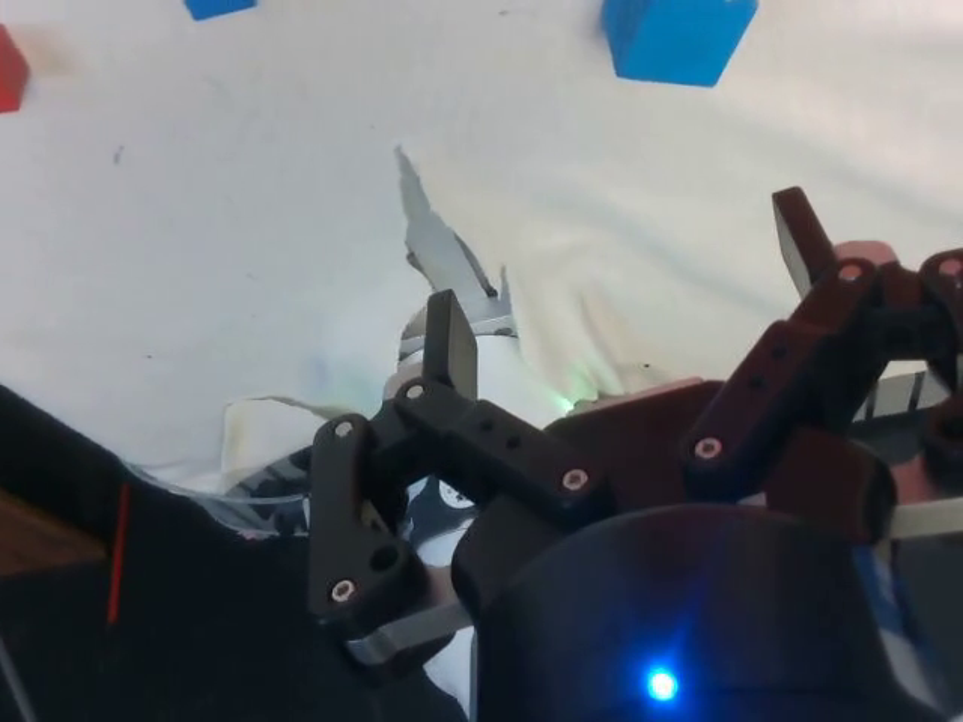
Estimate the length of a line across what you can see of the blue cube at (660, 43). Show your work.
True size ~ 5.9 cm
Opposite edges: (608, 43), (739, 43)
Size in the image = 739 - 608 = 131 px
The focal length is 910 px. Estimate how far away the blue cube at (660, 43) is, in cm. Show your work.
Distance = focal length * true size / size in the image = 910 * 5.9 / 131 = 41.0 cm
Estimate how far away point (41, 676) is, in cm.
106.9
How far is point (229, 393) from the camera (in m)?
0.744
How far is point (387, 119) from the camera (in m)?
0.503
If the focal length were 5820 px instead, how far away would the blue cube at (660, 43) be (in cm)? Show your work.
Distance = focal length * true size / size in the image = 5820 * 5.9 / 131 = 262.1 cm
